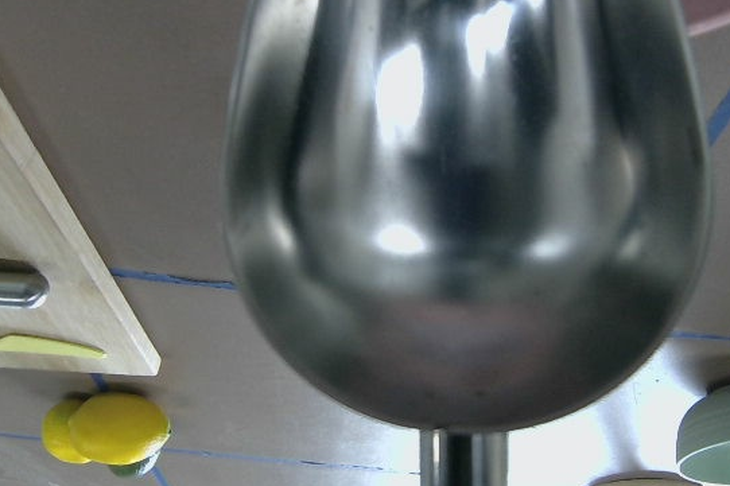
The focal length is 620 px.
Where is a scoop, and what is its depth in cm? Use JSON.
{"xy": [468, 171], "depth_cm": 9.2}
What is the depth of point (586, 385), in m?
0.100
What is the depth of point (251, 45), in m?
0.109
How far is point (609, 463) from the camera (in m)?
0.716
